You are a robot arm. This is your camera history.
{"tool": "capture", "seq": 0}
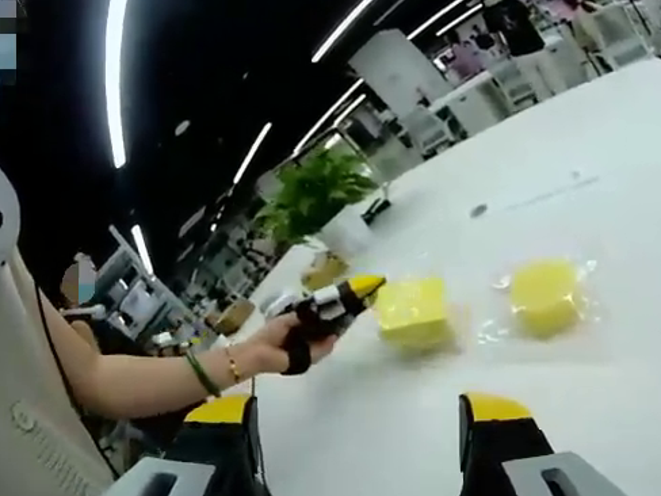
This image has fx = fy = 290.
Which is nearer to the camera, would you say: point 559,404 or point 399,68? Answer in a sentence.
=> The nearer to the camera, of point 559,404 and point 399,68, is point 559,404.
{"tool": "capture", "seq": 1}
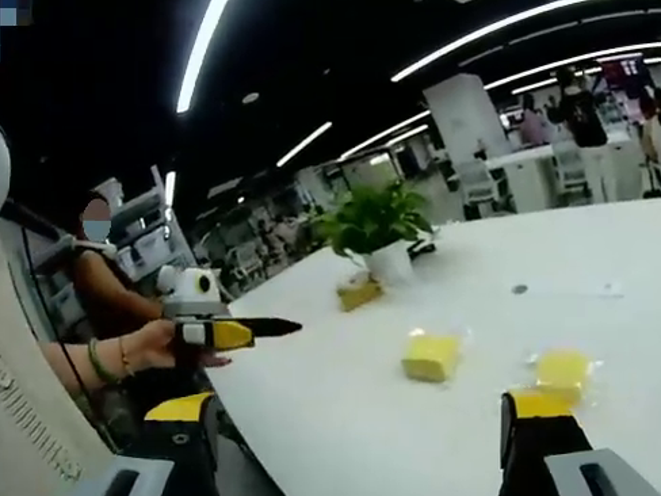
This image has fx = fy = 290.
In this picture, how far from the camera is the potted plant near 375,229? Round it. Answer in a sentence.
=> The camera sees the potted plant near 375,229 at a depth of 31 inches.
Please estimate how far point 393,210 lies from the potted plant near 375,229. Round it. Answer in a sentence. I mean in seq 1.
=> Point 393,210 and the potted plant near 375,229 are 4 inches apart.
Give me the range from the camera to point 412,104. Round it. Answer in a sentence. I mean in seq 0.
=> The distance from the camera to point 412,104 comes out to 194 inches.
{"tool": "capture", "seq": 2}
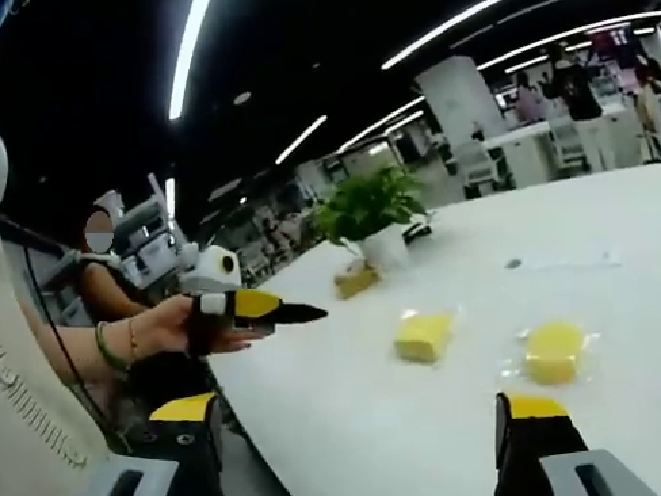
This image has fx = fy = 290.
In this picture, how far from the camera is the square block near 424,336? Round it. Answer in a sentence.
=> The square block near 424,336 has a depth from the camera of 17 inches.
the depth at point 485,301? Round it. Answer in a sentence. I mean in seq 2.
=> The distance between the lens and point 485,301 is 19 inches.
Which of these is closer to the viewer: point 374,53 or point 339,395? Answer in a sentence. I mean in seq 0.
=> Comparing point 374,53 and point 339,395, the smaller distance from the camera belongs to point 339,395.
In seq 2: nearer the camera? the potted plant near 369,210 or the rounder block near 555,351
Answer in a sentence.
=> Of the potted plant near 369,210 and the rounder block near 555,351, the camera is closer to the rounder block.
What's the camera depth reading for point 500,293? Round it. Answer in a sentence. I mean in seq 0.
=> The estimated depth of point 500,293 from the camera is 12 inches.
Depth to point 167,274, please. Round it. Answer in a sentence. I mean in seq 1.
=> The depth at point 167,274 is 13 inches.
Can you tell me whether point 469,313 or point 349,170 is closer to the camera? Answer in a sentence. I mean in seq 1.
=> Measured from the camera, the closer of point 469,313 and point 349,170 is point 469,313.
